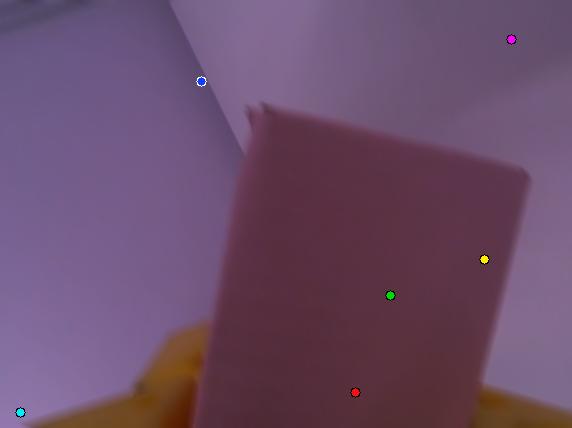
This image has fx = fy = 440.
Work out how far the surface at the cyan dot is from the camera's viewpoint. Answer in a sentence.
In camera coordinates, the surface at the cyan dot has a depth of 71.2 cm.
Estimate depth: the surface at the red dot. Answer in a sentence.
The distance between the lens and the surface at the red dot is 6.7 cm.
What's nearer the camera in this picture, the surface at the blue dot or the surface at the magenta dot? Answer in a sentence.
Of the surface at the blue dot and the surface at the magenta dot, the camera is closer to the surface at the magenta dot.
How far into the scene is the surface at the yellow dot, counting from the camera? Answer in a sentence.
Seen from the camera, the surface at the yellow dot lies at a depth of 6.7 cm.
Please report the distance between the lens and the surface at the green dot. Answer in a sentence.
In this image, the depth of the surface at the green dot is roughly 6.6 cm.
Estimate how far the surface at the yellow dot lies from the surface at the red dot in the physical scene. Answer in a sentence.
The Euclidean distance from the surface at the red dot to the surface at the yellow dot measures 2.9 cm.
